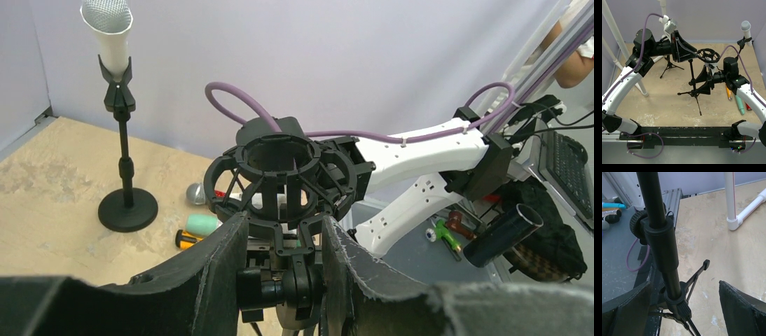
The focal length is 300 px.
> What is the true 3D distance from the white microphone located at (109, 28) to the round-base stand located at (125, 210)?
The white microphone located at (109, 28) and the round-base stand located at (125, 210) sit about 39.0 centimetres from each other.
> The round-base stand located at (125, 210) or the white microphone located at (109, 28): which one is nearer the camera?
From the camera's viewpoint, the closer of the round-base stand located at (125, 210) and the white microphone located at (109, 28) is the white microphone.
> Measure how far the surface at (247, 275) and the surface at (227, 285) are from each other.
The vector from the surface at (247, 275) to the surface at (227, 285) has a length of 2.4 centimetres.
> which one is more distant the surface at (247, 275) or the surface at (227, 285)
Looking at the surface at (247, 275) and the surface at (227, 285), the one further back is the surface at (247, 275).
